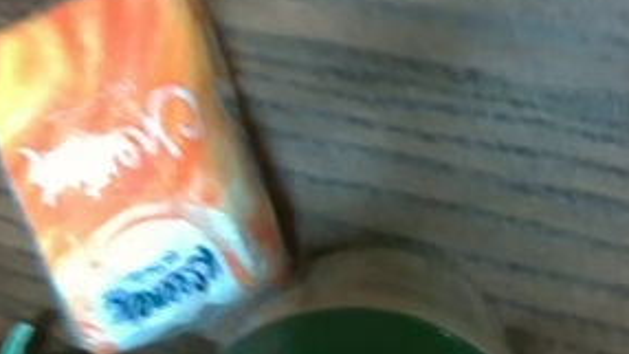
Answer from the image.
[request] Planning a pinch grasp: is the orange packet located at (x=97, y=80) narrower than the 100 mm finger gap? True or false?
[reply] True
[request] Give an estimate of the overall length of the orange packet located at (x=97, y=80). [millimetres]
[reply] Around 74 mm
